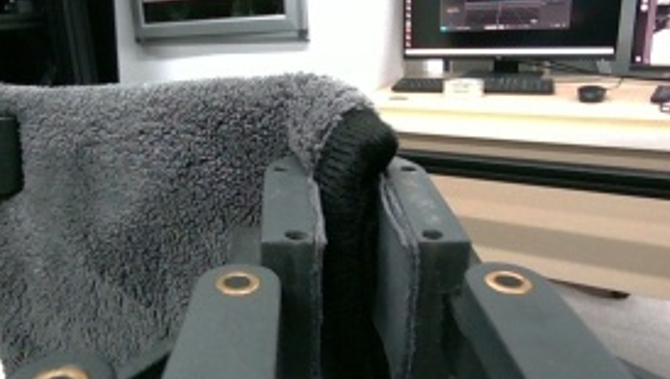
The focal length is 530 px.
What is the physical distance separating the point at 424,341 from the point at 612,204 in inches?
52.20

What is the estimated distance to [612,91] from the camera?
4.584ft

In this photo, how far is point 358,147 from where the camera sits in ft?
0.282

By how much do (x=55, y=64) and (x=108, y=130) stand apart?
1.543m

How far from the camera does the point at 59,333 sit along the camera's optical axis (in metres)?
0.167

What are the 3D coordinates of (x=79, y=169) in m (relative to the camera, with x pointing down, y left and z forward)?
(-0.006, 0.077, 0.154)

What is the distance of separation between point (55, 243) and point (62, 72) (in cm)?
148.6

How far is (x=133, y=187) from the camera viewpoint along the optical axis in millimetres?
139

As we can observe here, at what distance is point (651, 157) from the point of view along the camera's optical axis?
1139 mm

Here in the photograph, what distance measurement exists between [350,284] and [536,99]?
1.419 m

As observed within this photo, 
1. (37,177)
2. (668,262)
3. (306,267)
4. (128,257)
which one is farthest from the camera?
(668,262)

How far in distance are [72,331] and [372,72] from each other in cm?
147.7

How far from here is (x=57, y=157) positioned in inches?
6.19

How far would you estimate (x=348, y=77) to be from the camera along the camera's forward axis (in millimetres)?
1436

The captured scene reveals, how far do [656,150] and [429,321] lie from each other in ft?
4.035

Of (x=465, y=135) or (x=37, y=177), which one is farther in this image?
(x=465, y=135)

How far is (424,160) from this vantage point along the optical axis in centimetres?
105.8

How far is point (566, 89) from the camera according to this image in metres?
1.480

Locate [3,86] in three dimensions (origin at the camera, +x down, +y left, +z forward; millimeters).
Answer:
(-34, 109, 164)

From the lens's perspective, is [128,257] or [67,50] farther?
[67,50]

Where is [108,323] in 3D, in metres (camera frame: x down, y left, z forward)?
(0.040, 0.068, 0.156)

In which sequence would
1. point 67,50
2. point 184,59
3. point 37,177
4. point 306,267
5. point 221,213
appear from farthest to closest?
1. point 184,59
2. point 67,50
3. point 37,177
4. point 221,213
5. point 306,267

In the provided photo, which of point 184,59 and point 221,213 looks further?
point 184,59
